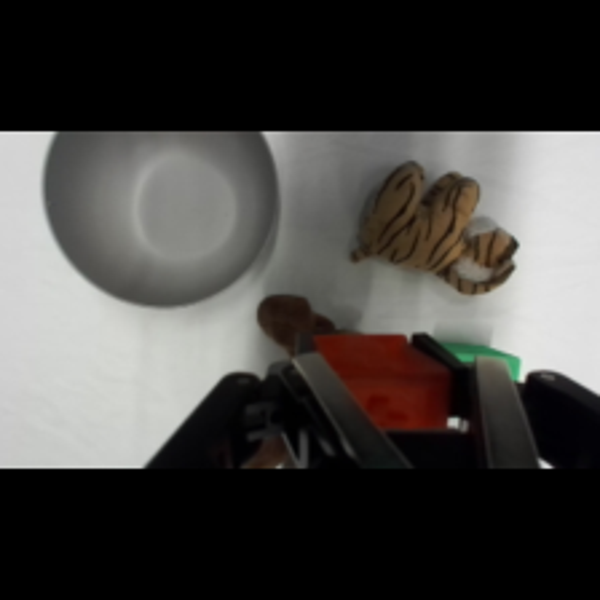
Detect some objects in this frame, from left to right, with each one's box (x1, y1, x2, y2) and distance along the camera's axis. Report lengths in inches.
- metal bowl: [46, 131, 279, 308], 11.8 in
- brown plush toy: [244, 295, 335, 469], 9.7 in
- tiger plush toy: [354, 163, 520, 295], 9.9 in
- green block: [442, 343, 522, 380], 10.6 in

